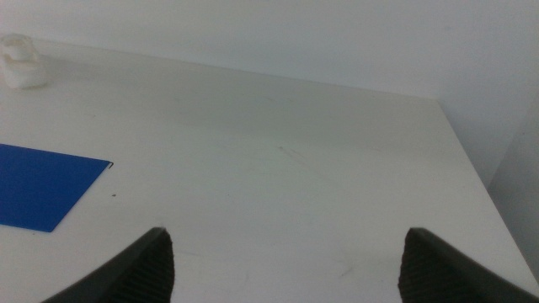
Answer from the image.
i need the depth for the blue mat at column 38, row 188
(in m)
The depth is 0.335 meters.
